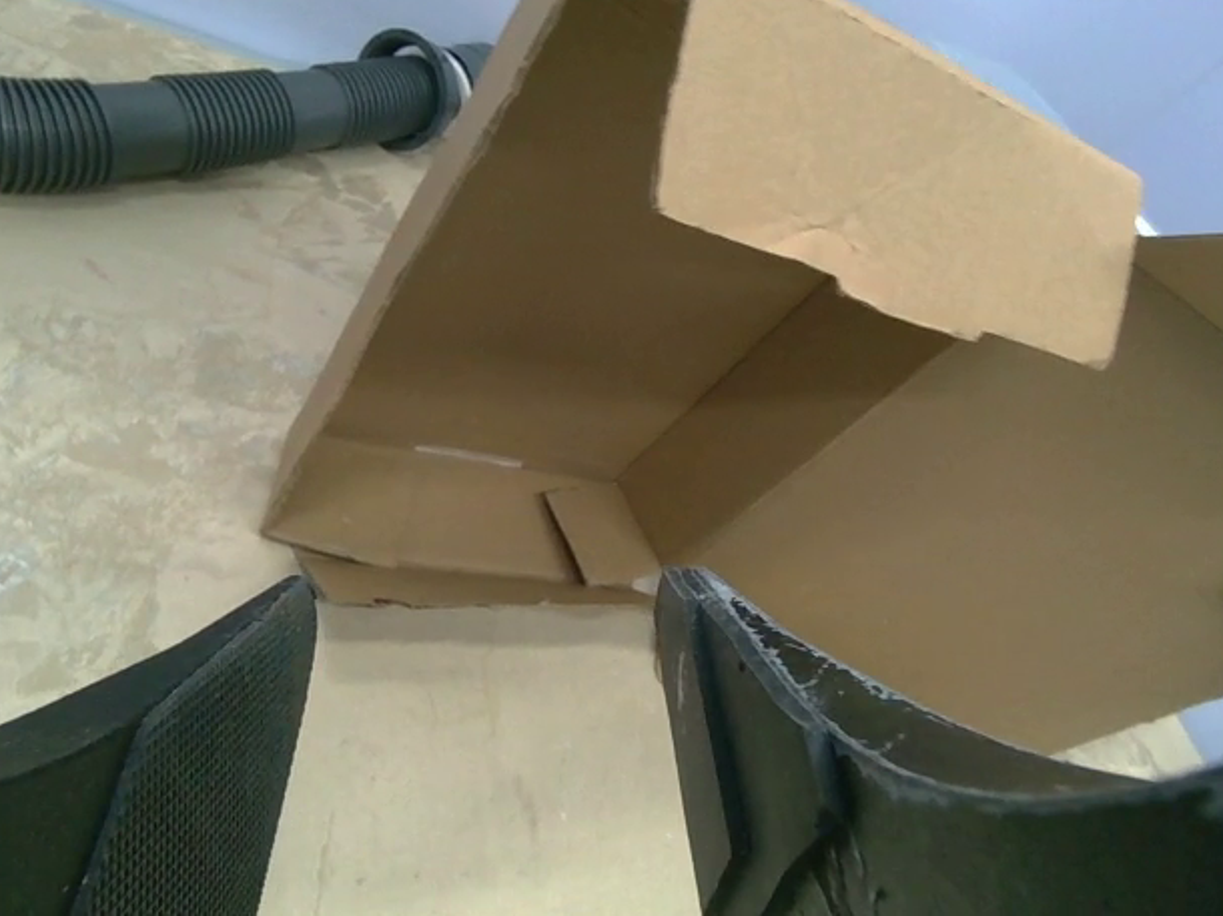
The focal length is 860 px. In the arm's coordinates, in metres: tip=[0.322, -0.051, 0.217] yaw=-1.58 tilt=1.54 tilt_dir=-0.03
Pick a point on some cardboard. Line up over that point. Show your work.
Cardboard: pixel (746, 315)
Where the gripper would land: (202, 856)
Error right in the image ≈ 0.139 m
Error up in the image ≈ 0.196 m
Image right, in the arm's axes = (cos(yaw), sin(yaw)) = (cos(-1.58), sin(-1.58)) = (-0.009, -1.000)
Image up, in the arm's axes = (-sin(yaw), cos(yaw)) = (1.000, -0.009)
Move = error right * image right + error up * image up = 0.139 * (-0.009, -1.000) + 0.196 * (1.000, -0.009) = (0.195, -0.141) m
Goal = tip + move = (0.322, -0.051) + (0.195, -0.141) = (0.517, -0.192) m
Distance to move = sqrt(0.195^2 + (-0.141)^2) = 0.241 m
Lined up before the move (within 0.02 m)? 0.241 >= 0.02, so no
